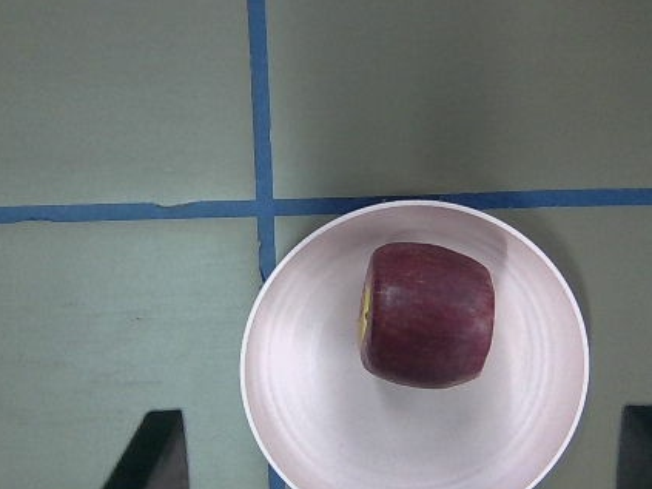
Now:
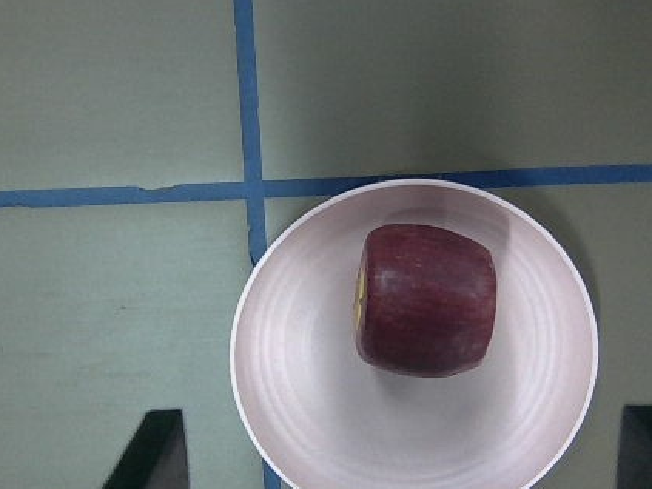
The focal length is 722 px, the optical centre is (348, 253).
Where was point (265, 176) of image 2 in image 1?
[276, 195]
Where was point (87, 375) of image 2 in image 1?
[101, 383]
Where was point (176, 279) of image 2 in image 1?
[189, 292]
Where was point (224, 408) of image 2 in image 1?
[232, 416]
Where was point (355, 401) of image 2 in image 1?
[357, 411]
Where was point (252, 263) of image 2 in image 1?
[262, 278]
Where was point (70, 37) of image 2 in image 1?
[93, 62]
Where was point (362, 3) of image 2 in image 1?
[370, 35]
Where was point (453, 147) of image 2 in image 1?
[454, 170]
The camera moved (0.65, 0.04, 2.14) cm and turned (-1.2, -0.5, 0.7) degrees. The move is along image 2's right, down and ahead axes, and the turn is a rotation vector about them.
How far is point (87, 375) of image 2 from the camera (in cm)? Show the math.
In image 1: (101, 383)
Lens distortion: small
Corrected for the turn = (101, 383) rotated by (1.2, 0.5, -0.7) degrees = (110, 370)
Shift in x = 110 - 87 = 23 px
Pixels from centre = 110 - 348 = -238 px
Depth = (focal length * move right - pixels from centre * move ahead) / shift = (722 * 0.65 - (-238) * 2.14) / 23 = (469.3 - (-509.32)) / 23 = 978.62 / 23 = 42.5 cm
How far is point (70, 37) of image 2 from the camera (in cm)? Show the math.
In image 1: (93, 62)
Lens distortion: small
Corrected for the turn = (93, 62) rotated by (1.2, 0.5, -0.7) degrees = (96, 49)
Shift in x = 96 - 70 = 26 px
Pixels from centre = 96 - 348 = -252 px
Depth = (focal length * move right - pixels from centre * move ahead) / shift = (722 * 0.65 - (-252) * 2.14) / 26 = (469.3 - (-539.28)) / 26 = 1008.58 / 26 = 38.8 cm
